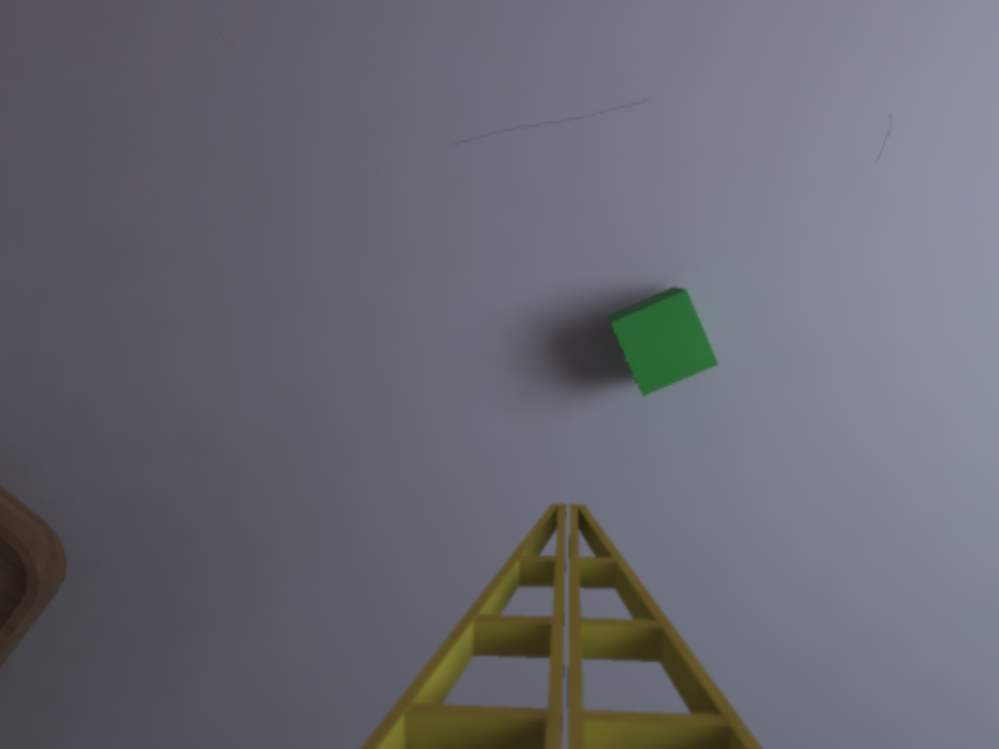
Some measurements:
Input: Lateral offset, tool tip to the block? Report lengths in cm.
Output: 3 to the right
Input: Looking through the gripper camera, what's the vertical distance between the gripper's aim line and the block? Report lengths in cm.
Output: 3 up
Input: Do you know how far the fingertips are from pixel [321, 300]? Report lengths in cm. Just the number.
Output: 14
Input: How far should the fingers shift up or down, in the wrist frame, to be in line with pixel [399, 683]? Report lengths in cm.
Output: 11 down
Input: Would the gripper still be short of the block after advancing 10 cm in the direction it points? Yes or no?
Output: no
